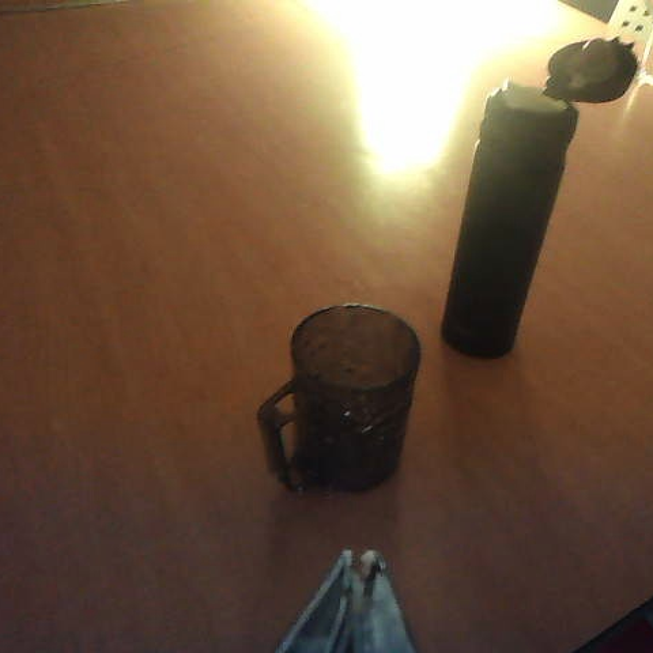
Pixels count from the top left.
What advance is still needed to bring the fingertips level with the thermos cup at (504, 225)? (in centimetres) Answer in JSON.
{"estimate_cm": 36.5}
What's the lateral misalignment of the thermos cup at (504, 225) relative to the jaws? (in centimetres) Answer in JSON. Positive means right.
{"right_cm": 6.9}
